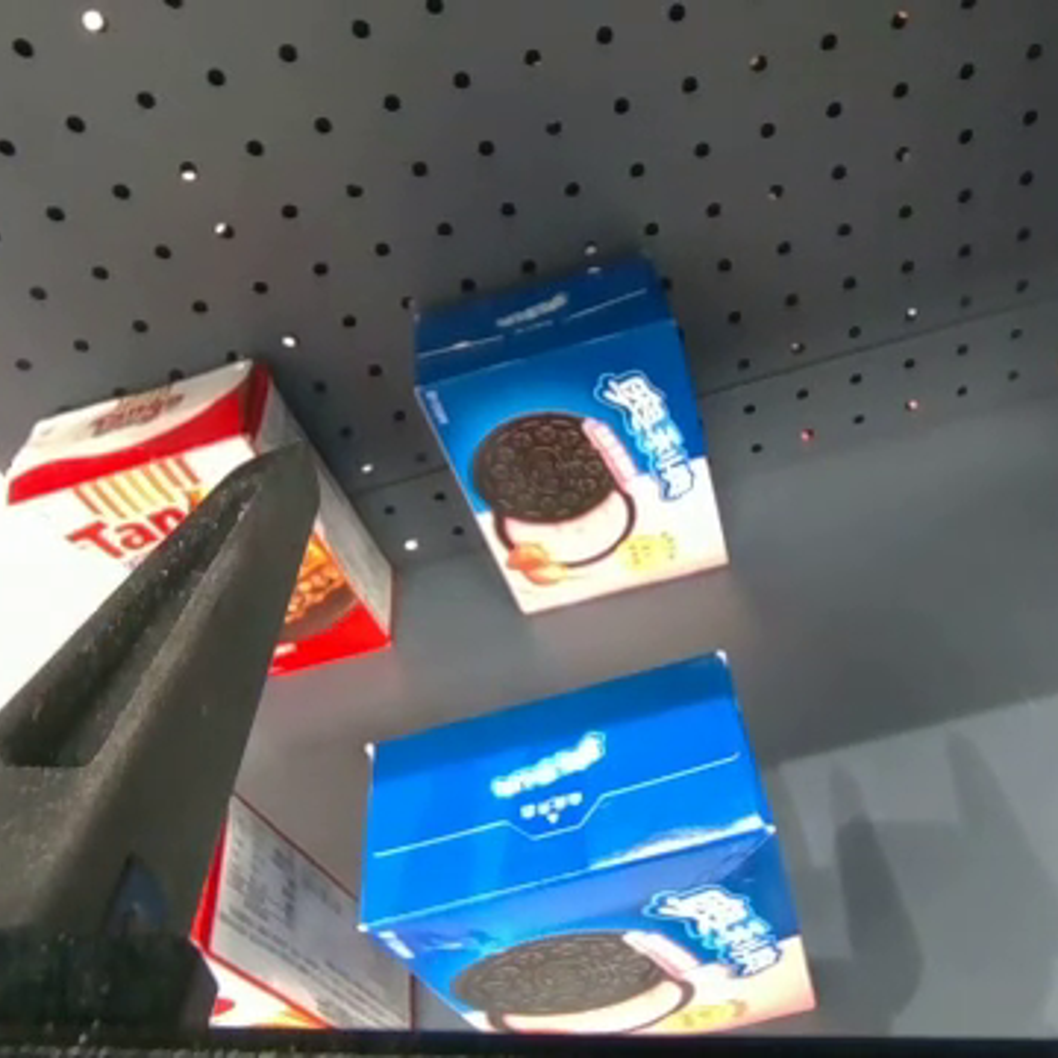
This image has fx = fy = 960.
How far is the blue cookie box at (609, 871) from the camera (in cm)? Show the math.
Physical size ≈ 9.4 cm
Endpoints: (369, 936), (775, 827)
Size in the image = √((775 - 369)² + (936 - 827)²) = 420 px
Distance = focal length · physical size / size in the image = 960 · 9.4 / 420 = 21.5 cm
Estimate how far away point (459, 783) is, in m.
0.227
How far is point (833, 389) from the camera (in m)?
0.451
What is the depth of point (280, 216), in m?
0.356
